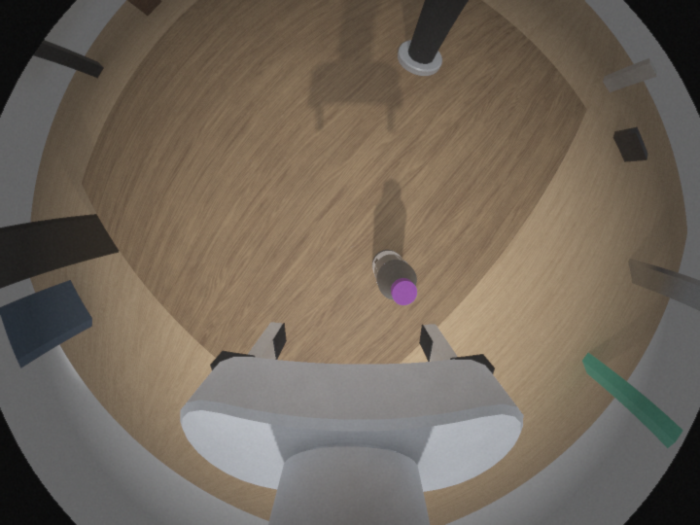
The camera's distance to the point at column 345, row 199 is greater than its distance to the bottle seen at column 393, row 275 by 4.5 inches.
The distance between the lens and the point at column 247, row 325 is 18.1 inches.
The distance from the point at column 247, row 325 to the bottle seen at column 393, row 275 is 13.5 inches.
